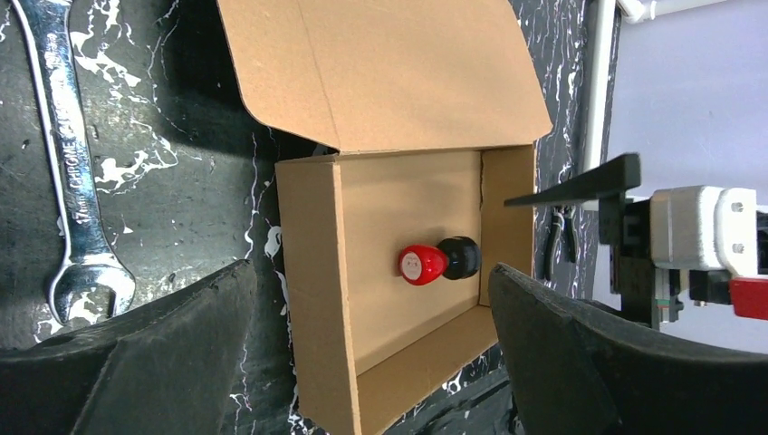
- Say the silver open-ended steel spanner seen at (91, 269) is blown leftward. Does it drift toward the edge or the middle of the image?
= the edge
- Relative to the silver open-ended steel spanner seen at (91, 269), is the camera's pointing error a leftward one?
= no
